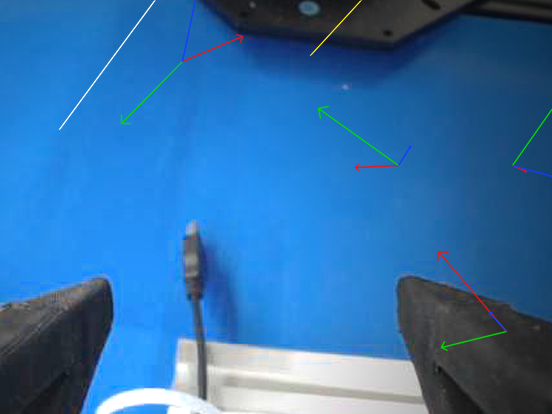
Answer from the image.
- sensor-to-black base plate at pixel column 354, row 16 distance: 45.8 centimetres.
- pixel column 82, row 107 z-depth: 42.1 centimetres.
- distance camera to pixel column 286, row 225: 38.6 centimetres.
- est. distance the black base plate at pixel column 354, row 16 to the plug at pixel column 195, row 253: 18.0 centimetres.
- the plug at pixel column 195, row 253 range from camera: 34.7 centimetres.
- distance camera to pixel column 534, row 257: 38.7 centimetres.
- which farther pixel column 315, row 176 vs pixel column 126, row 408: Pixel column 315, row 176.
